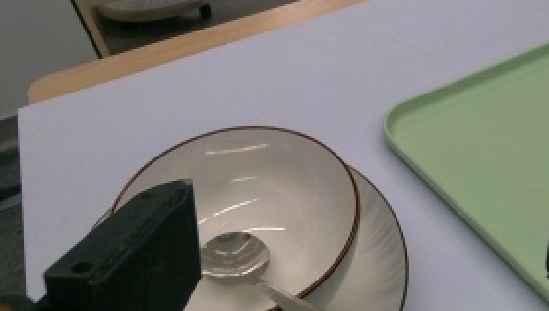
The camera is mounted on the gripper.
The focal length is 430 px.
Guess how far point x=97, y=243 is from the lens.
approximately 74 millimeters
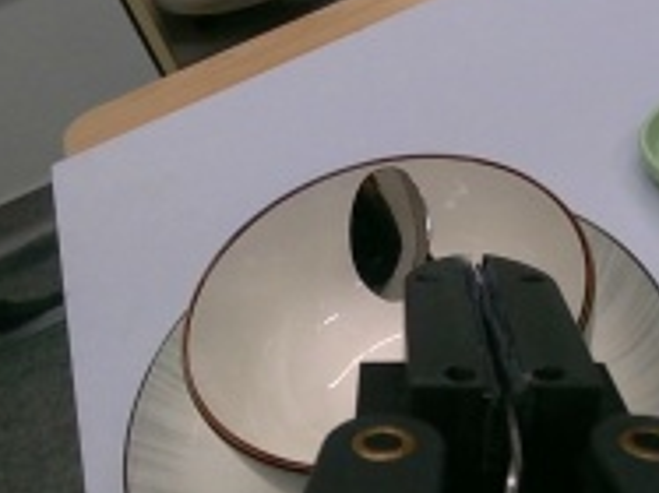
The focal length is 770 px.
Guess how far point x=424, y=290 is from the lens.
approximately 111 millimeters
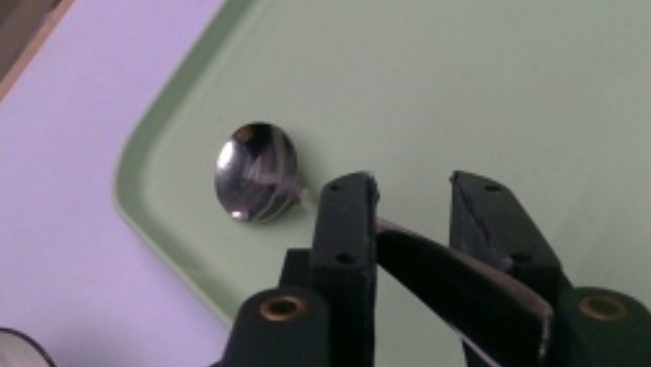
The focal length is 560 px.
Guess how far point x=60, y=115 is from the lens.
approximately 336 millimeters
